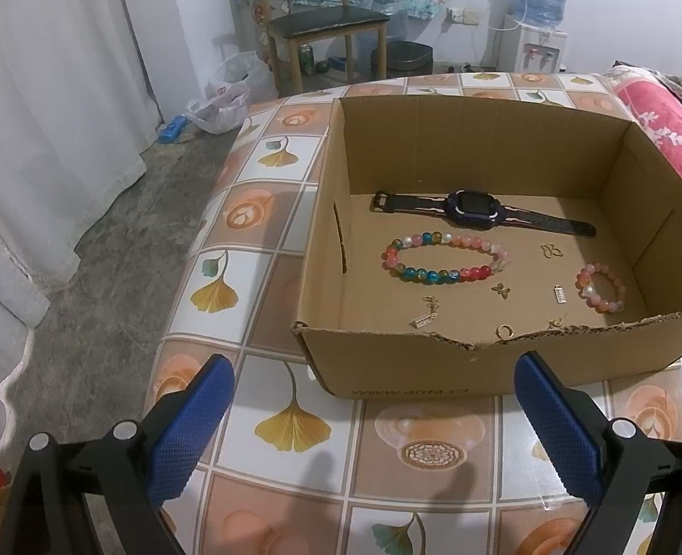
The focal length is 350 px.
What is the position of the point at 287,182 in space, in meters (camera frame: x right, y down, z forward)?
(-0.062, -0.106, 0.385)

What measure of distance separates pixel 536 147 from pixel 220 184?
362mm

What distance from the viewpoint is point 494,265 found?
282 millimetres

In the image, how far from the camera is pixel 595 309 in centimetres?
24.8

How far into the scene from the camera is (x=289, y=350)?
26.8 centimetres

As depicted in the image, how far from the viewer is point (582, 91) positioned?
0.447 meters

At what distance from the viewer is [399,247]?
12.04 inches

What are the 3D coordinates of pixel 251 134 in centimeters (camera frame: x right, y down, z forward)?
(-13.4, -20.6, 47.2)

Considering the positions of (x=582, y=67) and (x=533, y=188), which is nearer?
(x=533, y=188)

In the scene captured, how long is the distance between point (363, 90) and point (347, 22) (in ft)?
2.426

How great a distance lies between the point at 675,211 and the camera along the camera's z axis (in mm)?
193

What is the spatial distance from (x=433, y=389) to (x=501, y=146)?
233 millimetres

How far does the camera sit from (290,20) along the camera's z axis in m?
1.076

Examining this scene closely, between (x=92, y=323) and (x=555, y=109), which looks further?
(x=92, y=323)

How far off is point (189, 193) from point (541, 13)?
5.544 ft

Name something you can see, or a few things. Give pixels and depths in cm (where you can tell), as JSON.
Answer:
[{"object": "chair", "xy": [316, 33], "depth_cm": 97.5}, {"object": "multicolour bead bracelet", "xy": [445, 258]}, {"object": "small pink bead bracelet", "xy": [601, 286]}, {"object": "table", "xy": [291, 422], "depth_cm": 23.5}, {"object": "open cardboard box", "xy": [402, 363], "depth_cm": 17.0}, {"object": "dark watch", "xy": [473, 207], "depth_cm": 31.0}]

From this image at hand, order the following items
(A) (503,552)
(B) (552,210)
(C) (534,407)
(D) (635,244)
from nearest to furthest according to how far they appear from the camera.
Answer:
(C) (534,407) < (A) (503,552) < (D) (635,244) < (B) (552,210)

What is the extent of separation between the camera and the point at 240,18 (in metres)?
1.412
